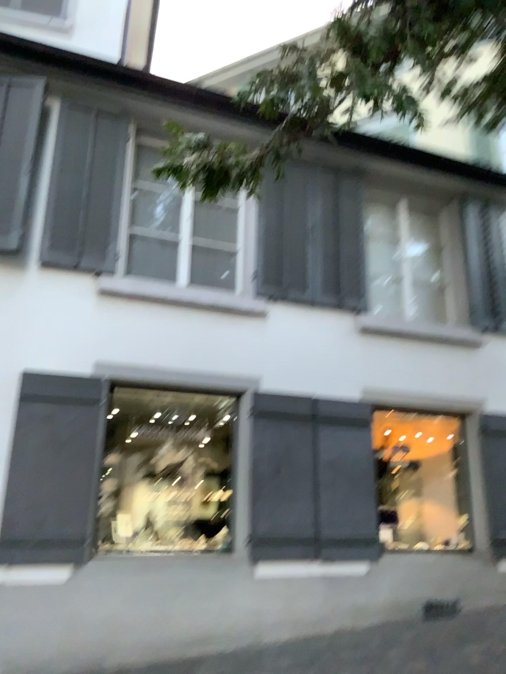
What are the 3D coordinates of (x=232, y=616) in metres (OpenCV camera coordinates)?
(-0.16, 2.28, 4.48)

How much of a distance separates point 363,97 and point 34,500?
4233 mm

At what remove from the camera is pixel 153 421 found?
4785 millimetres

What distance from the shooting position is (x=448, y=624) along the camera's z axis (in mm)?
4273

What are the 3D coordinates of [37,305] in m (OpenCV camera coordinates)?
(-1.78, -0.20, 4.65)

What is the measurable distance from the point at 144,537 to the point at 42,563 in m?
0.77

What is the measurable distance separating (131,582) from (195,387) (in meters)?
1.63

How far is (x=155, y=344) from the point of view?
4.89 metres

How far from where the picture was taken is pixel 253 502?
477 centimetres

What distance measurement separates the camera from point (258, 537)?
475 centimetres

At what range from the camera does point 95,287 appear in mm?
4848

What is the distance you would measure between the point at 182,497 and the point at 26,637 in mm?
1454

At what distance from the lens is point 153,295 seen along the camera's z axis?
494 centimetres

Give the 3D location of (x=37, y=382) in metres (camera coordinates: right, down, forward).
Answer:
(-1.70, 0.41, 4.45)

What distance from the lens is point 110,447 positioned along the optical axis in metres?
4.55

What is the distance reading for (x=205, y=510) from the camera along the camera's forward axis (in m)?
4.72
